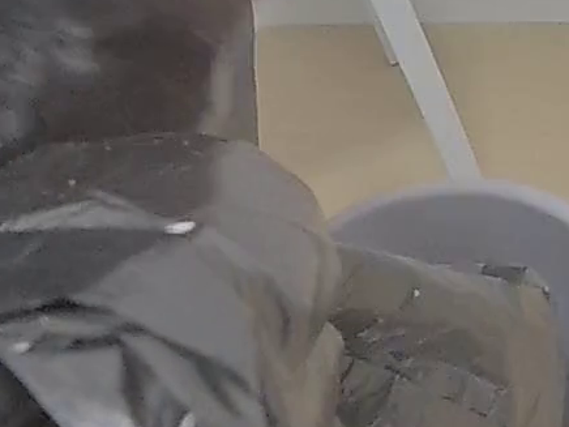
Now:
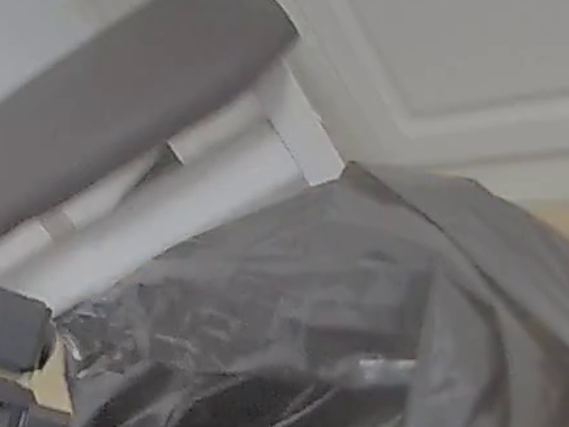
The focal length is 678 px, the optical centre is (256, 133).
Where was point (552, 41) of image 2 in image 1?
out of view
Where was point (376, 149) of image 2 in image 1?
out of view
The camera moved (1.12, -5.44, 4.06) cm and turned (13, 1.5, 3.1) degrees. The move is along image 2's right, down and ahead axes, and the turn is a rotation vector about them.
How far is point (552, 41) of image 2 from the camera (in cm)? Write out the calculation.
Match in image 1: out of view, so can't triangulate
Estimated depth ≈ 64.0 cm
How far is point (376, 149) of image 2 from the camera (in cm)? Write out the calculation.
Match in image 1: out of view, so can't triangulate
Estimated depth ≈ 88.0 cm
